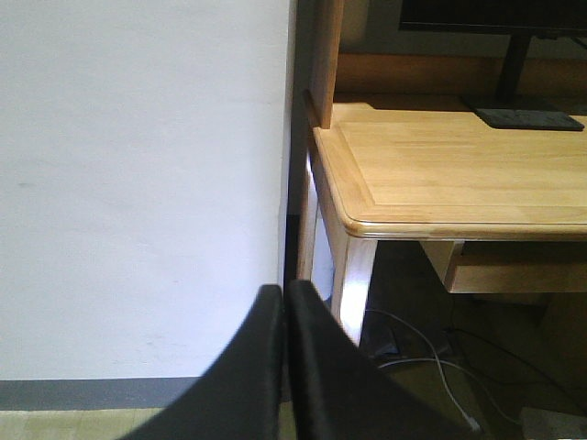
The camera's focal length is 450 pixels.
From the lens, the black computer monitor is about 77.7 centimeters away.
